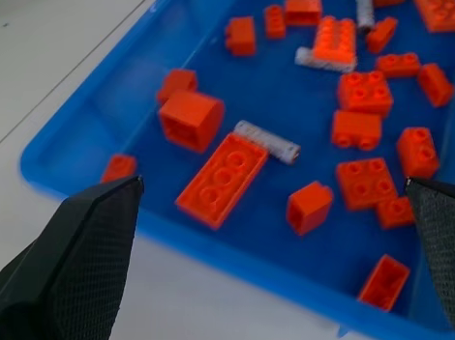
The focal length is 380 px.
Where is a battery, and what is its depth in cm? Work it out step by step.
Location: (283, 149)
Endpoints: (234, 128), (297, 157)
Size in pixels = sqrt((297 - 234)**2 + (157 - 128)**2) = 69 px
True size ~ 4.7 cm
Depth = focal length * true size / size in pixels = 380 * 4.7 / 69 = 25.9 cm
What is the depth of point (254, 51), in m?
0.310
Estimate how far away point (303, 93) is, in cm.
29.1
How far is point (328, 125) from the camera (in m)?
0.275
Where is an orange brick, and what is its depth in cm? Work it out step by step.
Location: (221, 183)
Endpoints: (194, 218), (249, 141)
Size in pixels = sqrt((249 - 194)**2 + (218 - 141)**2) = 95 px
True size ~ 6.2 cm
Depth = focal length * true size / size in pixels = 380 * 6.2 / 95 = 24.8 cm
